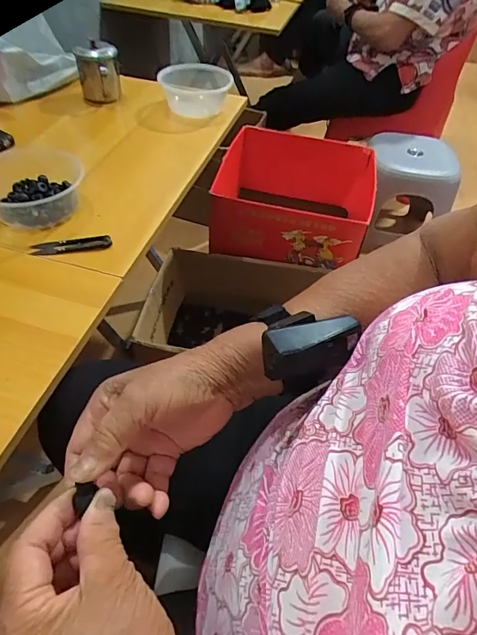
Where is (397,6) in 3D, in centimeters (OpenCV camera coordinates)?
(43.0, -84.2, 111.6)

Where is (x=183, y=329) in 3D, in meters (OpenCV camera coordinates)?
(-0.145, 0.033, 1.083)

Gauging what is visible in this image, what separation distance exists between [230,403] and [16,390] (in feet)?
0.793

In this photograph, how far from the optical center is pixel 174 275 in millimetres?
1003

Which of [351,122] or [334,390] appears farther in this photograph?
[351,122]

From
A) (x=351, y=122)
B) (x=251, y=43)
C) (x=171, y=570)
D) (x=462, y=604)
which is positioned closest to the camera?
(x=462, y=604)

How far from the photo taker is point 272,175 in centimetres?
116.9

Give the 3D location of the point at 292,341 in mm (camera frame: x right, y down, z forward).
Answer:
(34, 15, 262)

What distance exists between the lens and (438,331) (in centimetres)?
19.6

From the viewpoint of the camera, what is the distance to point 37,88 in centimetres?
79.9

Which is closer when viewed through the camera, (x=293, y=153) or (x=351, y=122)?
(x=293, y=153)

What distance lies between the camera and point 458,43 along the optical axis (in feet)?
4.070

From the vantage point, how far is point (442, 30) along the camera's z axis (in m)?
1.181

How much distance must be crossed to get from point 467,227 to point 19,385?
418 mm

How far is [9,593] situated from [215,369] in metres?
0.160

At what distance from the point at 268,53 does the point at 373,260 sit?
7.198 feet

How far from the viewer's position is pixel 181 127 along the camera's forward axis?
751 millimetres

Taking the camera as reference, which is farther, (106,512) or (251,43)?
(251,43)

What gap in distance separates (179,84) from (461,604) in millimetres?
965

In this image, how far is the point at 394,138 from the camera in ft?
4.124

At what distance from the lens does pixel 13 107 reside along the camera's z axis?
2.500ft

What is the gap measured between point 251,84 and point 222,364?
233.0cm

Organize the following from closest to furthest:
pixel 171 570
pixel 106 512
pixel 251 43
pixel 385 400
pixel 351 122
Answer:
pixel 385 400 < pixel 106 512 < pixel 171 570 < pixel 351 122 < pixel 251 43
